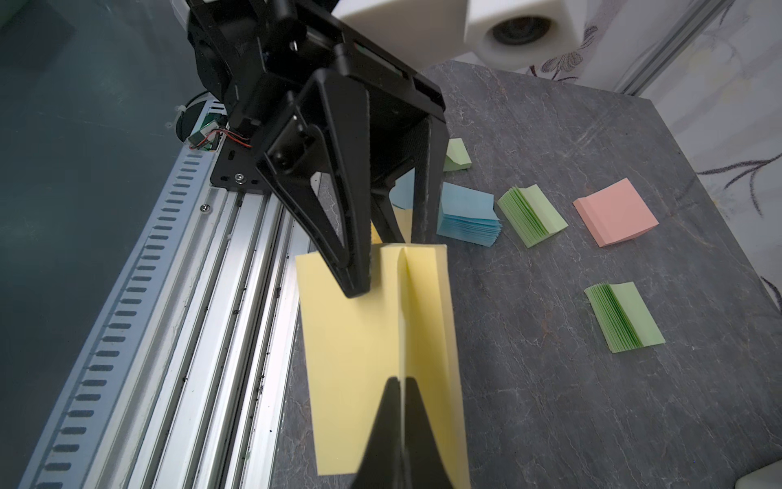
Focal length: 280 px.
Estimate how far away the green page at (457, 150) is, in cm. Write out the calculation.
Physical span ≈ 5.1 cm
Endpoints: (457, 138), (457, 170)
Span in the image = 170 − 138 = 32 px
Depth = focal length × physical span / span in the image = 280 × 5.1 / 32 = 44.6 cm
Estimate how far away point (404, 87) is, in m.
0.137
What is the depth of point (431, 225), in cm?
13.2
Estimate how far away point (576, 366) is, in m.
0.325
